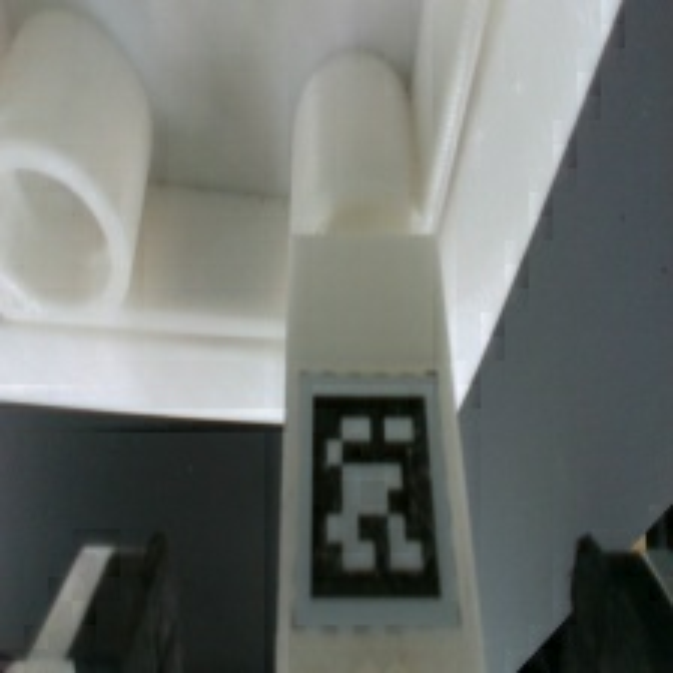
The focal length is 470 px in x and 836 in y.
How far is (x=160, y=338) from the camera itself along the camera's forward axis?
12.1cm

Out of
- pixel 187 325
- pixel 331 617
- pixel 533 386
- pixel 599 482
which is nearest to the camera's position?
pixel 331 617

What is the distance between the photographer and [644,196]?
0.476ft

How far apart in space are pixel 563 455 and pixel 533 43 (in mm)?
161

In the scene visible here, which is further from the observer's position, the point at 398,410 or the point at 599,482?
the point at 599,482

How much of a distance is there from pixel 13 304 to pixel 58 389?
19 millimetres

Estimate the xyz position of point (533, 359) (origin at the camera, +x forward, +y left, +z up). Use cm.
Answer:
(18.2, -7.3, -0.6)

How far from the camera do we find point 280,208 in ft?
0.445

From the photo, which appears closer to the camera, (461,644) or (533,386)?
(461,644)

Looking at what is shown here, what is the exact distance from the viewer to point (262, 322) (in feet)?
0.401

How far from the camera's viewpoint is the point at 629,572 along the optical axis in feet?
0.249

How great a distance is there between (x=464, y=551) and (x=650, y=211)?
112 millimetres

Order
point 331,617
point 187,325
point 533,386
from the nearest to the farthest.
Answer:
point 331,617 → point 187,325 → point 533,386

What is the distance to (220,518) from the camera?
23.4cm

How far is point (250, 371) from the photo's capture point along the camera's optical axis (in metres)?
0.128

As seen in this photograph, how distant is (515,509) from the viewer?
0.243 m

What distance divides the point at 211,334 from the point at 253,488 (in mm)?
107

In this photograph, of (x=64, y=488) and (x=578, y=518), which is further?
(x=578, y=518)

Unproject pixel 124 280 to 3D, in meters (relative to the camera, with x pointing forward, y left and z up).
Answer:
(0.111, 0.050, 0.007)

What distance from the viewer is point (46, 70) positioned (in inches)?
3.91

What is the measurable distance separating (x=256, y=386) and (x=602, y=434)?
161 mm

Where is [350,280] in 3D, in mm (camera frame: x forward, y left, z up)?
(92, -2, 5)

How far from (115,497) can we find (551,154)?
0.201 metres
